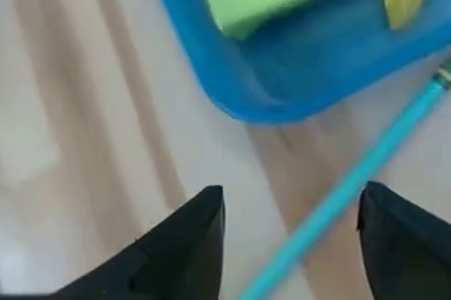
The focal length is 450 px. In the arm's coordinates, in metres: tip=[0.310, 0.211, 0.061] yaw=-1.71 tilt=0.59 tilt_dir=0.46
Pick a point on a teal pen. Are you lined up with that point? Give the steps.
Teal pen: pixel (331, 209)
Where the gripper would land: (339, 195)
Gap right in the picture ~ -0.003 m
Gap up in the picture ~ -0.005 m
Picture right, in the arm's axes = (cos(yaw), sin(yaw)) = (cos(-1.71), sin(-1.71)) = (-0.139, -0.990)
Picture up, in the arm's axes = (-sin(yaw), cos(yaw)) = (0.990, -0.139)
Move = gap right * picture right + gap up * picture up = -0.003 * (-0.139, -0.990) + (-0.005) * (0.990, -0.139) = (-0.005, 0.004) m
Goal = tip + move = (0.310, 0.211) + (-0.005, 0.004) = (0.305, 0.215) m
Distance to move = sqrt((-0.005)**2 + 0.004**2) = 0.006 m
Lined up (within 0.02 m)? 0.006 < 0.02, so yes
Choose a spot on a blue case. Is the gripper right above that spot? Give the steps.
Blue case: pixel (321, 52)
Where the gripper would land: (339, 195)
Gap right in the picture ~ -0.005 m
Gap up in the picture ~ 0.055 m
Picture right, in the arm's axes = (cos(yaw), sin(yaw)) = (cos(-1.71), sin(-1.71)) = (-0.139, -0.990)
Picture up, in the arm's axes = (-sin(yaw), cos(yaw)) = (0.990, -0.139)
Move = gap right * picture right + gap up * picture up = -0.005 * (-0.139, -0.990) + 0.055 * (0.990, -0.139) = (0.055, -0.003) m
Goal = tip + move = (0.310, 0.211) + (0.055, -0.003) = (0.365, 0.208) m
Distance to move = sqrt(0.055**2 + (-0.003)**2) = 0.055 m
Lined up (within 0.02 m)? 0.055 >= 0.02, so no
